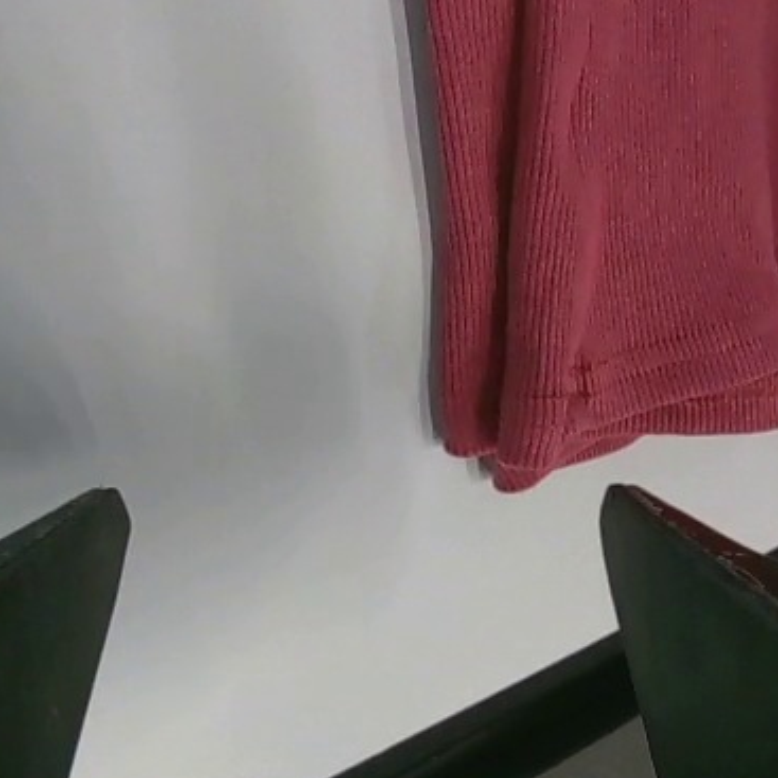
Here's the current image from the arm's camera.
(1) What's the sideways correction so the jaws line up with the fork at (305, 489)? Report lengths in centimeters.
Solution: Not in frame
